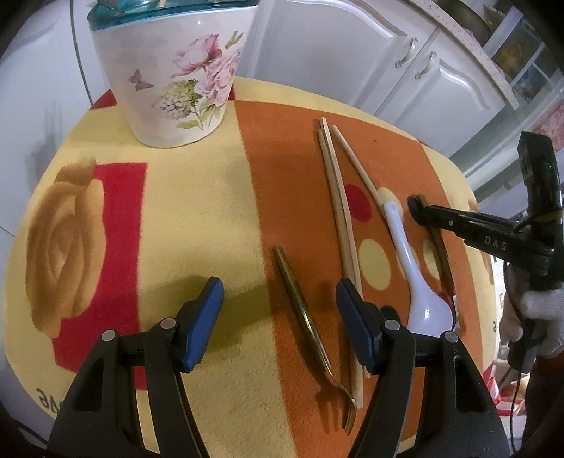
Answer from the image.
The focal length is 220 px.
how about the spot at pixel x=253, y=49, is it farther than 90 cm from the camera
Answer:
no
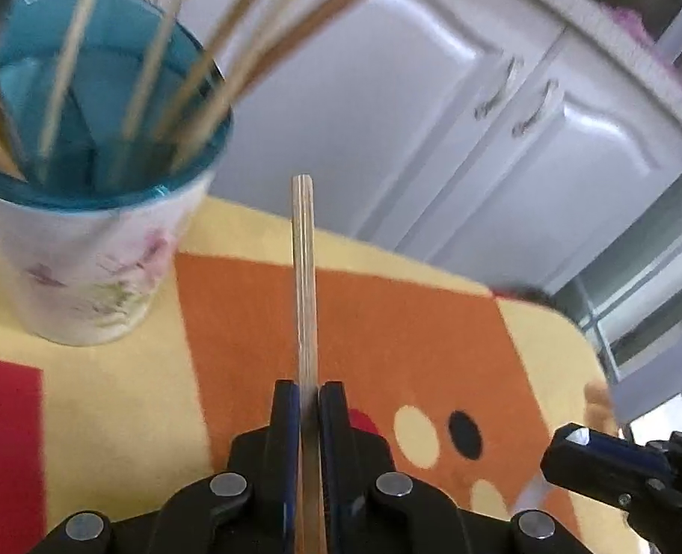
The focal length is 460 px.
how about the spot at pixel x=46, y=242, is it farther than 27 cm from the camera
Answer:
no
